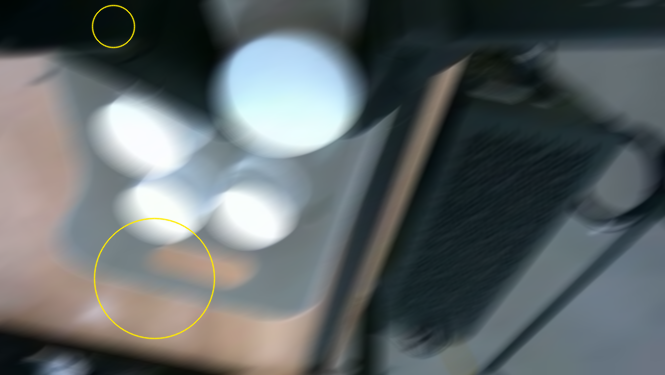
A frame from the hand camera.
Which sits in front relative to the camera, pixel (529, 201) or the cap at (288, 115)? The cap at (288, 115)
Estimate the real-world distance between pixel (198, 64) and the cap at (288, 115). Roughly 0.024 meters
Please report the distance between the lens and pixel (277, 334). Roughly 0.357 meters
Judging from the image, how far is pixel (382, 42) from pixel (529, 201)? Roughly 0.581 meters
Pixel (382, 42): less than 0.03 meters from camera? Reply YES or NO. NO
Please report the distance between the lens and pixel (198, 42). Roughly 0.077 meters
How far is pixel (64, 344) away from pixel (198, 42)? Roughly 0.506 meters
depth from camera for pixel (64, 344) Roughly 0.413 meters
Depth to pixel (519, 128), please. Roughly 0.476 meters
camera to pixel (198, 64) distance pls Roughly 0.076 meters
